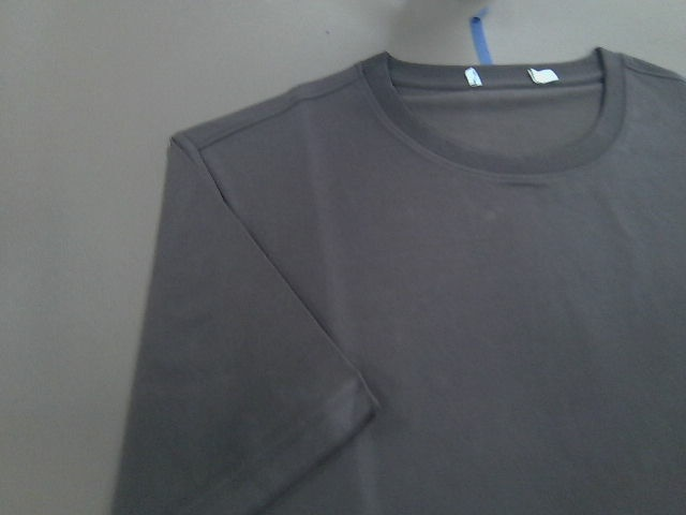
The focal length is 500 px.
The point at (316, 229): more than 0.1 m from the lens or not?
yes

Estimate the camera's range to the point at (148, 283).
about 0.275 m

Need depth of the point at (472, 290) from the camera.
about 0.290 m

